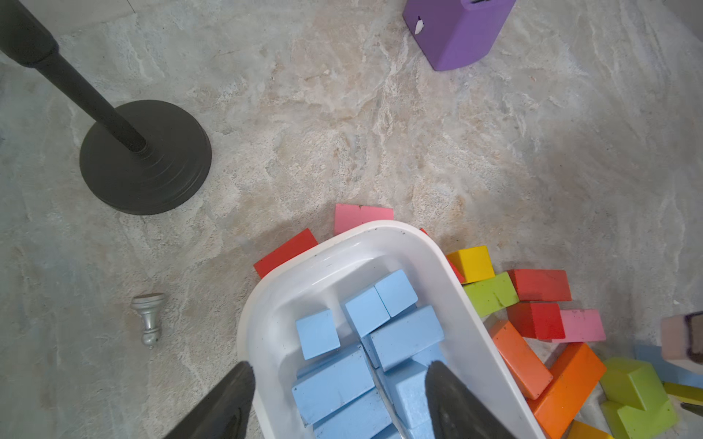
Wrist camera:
end effector lateral offset to the yellow cube at pixel (469, 259): right by 12.2 centimetres
left/right shift for the white bin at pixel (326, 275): left by 1.5 centimetres
approach-axis distance from the jaw tips to the yellow cube at pixel (469, 259): 13.3 centimetres
jaw tips to the white bin forward along the approach axis: 12.8 centimetres
fingertip-to-small metal knob lateral offset: left by 15.3 centimetres
the small metal knob distance from lens: 19.3 centimetres
